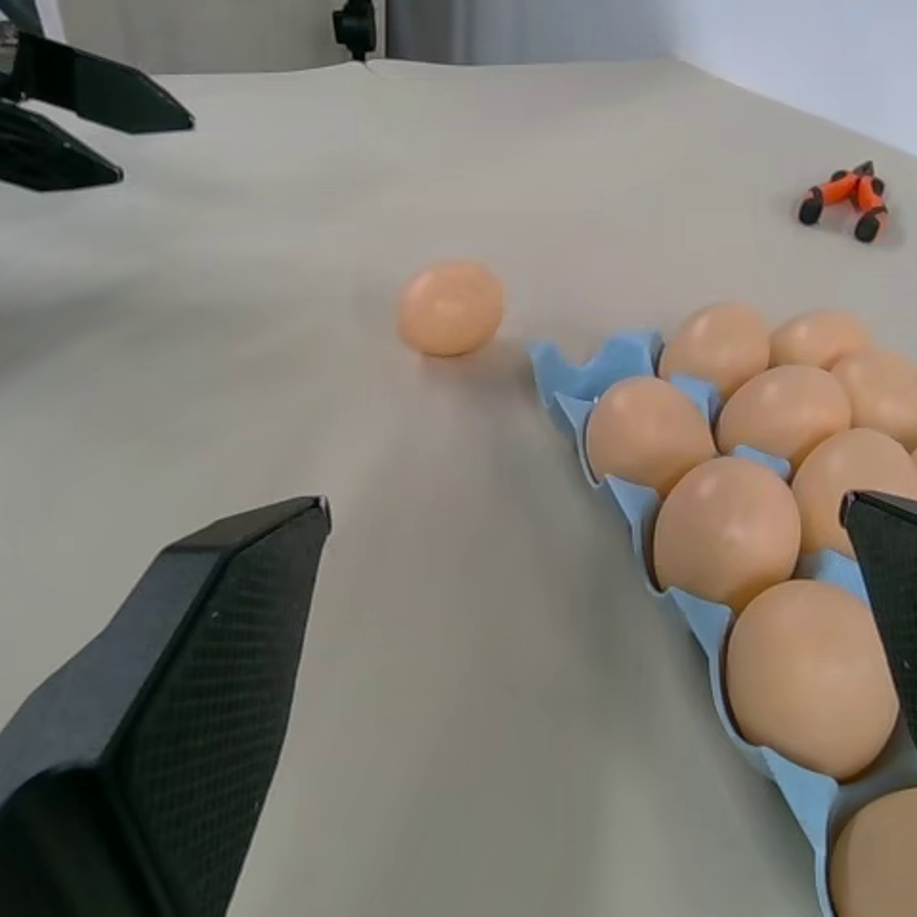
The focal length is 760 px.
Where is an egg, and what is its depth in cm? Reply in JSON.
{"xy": [449, 310], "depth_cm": 31.5}
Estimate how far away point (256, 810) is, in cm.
7.6
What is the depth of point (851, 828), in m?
0.162
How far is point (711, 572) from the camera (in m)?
0.205
